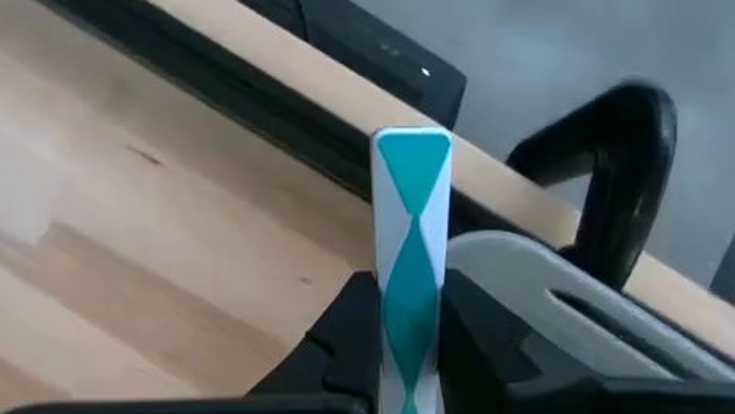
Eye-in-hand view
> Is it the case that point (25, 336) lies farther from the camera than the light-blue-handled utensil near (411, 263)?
yes
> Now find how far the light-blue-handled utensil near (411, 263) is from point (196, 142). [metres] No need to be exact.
roughly 0.14 m
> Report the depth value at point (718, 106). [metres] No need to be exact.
Estimated at 1.22 m.
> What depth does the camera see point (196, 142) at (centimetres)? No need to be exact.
Roughly 20 cm.
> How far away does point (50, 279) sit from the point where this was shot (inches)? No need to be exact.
Close to 8 in.
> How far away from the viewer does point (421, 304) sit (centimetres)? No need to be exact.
Looks like 9 cm.
